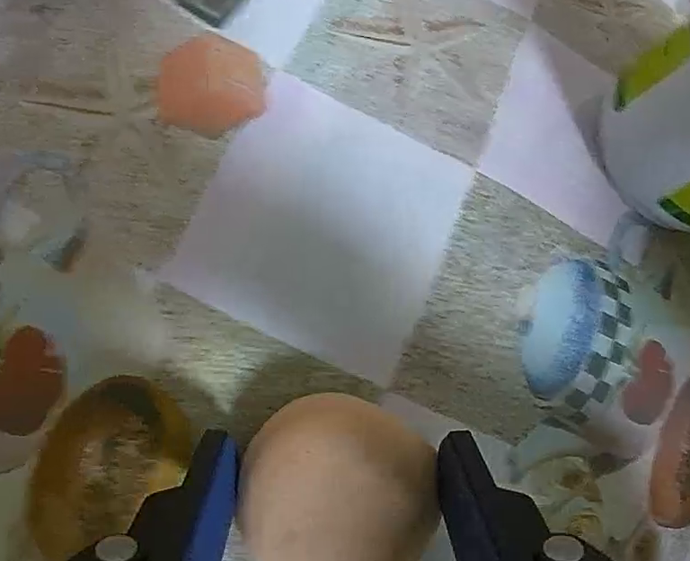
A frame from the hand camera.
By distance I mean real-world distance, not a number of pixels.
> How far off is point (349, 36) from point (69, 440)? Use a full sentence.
The distance separating point (69, 440) and point (349, 36) is roughly 5.3 inches.
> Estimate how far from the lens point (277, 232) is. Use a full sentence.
Looking through the camera, point (277, 232) is about 5.4 inches away.
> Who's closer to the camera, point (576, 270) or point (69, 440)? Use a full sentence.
Of point (576, 270) and point (69, 440), the lower depth value goes to point (69, 440).
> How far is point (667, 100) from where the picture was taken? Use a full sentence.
In camera coordinates, point (667, 100) has a depth of 5.0 inches.
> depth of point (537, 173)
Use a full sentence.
Looking through the camera, point (537, 173) is about 6.2 inches away.
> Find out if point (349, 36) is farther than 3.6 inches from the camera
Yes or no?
Yes
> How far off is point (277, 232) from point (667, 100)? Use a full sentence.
Measured point to point, point (667, 100) and point (277, 232) are 4.4 inches apart.
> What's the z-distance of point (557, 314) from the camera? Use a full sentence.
The distance between the lens and point (557, 314) is 5.9 inches.
